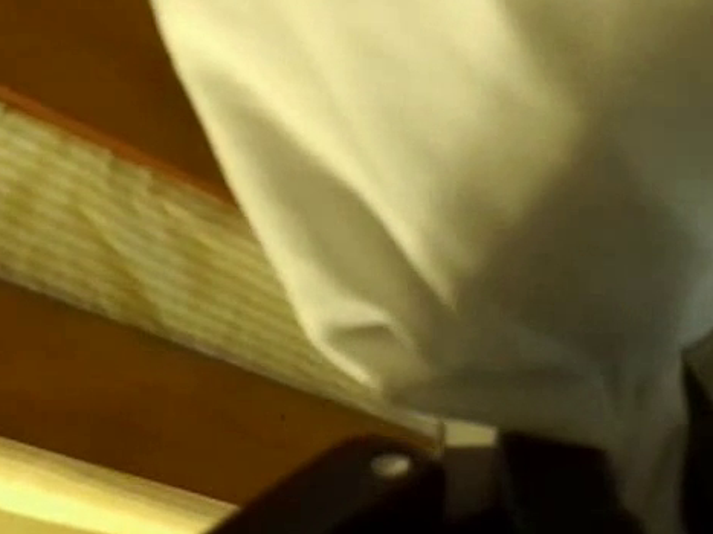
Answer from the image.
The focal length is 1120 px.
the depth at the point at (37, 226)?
The point at (37, 226) appears at a camera distance of 56.1 cm.
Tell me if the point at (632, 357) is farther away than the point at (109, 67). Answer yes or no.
no
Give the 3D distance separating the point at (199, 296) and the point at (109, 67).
Measured in 3D, the distance from the point at (199, 296) to the point at (109, 67) is 13.3 cm.
